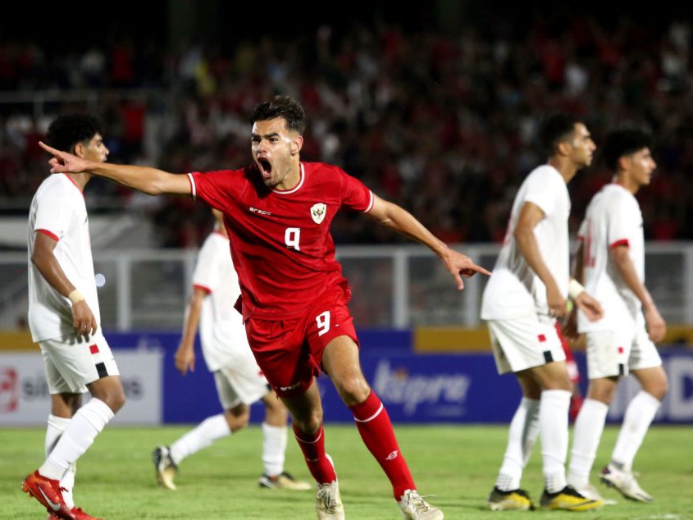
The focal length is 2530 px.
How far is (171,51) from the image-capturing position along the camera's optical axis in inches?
2258

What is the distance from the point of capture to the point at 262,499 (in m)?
17.5

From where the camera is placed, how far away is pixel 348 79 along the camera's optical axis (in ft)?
165

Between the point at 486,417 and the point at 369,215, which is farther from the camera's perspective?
the point at 486,417

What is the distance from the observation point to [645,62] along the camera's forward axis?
46.3 meters

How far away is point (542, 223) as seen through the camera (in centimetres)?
1630

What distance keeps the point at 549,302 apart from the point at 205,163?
32775mm

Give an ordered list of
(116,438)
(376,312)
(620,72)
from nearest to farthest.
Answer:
(116,438) < (376,312) < (620,72)

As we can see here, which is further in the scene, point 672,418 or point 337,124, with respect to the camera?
point 337,124

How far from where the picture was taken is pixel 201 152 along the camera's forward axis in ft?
160

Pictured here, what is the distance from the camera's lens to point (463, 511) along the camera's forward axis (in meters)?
15.9

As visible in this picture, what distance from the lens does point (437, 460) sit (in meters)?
23.5

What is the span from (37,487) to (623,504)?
465 cm

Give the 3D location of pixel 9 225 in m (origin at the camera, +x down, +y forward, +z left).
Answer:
(-0.65, 47.20, 6.28)

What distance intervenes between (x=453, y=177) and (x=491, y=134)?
74.9 inches

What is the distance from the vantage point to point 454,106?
155 ft

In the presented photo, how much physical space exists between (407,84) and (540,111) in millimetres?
3845

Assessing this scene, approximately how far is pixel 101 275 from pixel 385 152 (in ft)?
27.1

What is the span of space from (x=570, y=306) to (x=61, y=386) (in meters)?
7.65

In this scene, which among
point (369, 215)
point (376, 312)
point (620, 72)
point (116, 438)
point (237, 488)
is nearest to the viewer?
point (369, 215)

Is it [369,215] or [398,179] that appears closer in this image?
[369,215]

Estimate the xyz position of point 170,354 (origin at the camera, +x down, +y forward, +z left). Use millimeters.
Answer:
(1237, 33097, 2292)

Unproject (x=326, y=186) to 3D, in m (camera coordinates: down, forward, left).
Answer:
(-0.39, 13.55, 0.11)
